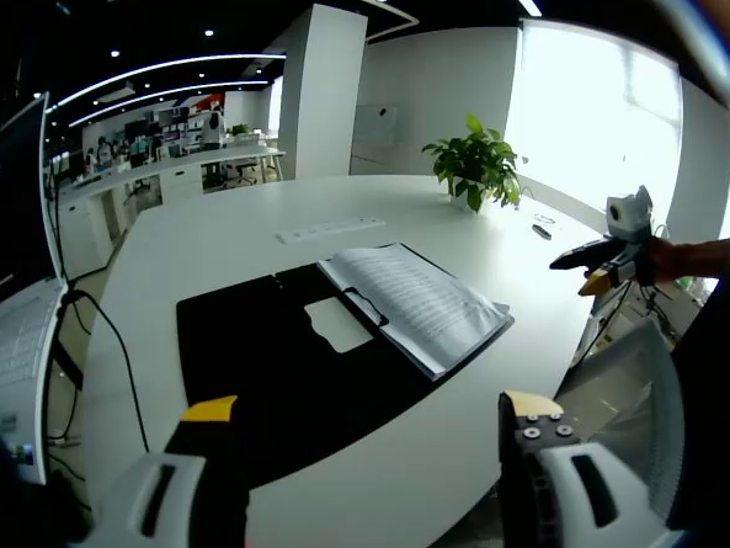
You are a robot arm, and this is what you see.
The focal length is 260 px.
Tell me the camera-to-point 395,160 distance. Around 3.22 m
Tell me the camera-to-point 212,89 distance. Around 4.88 m
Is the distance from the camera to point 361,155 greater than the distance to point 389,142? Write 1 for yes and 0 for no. 1
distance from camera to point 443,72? Around 2.26 m
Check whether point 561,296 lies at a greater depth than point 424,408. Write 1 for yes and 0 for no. 1
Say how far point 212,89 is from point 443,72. Around 6.41 m
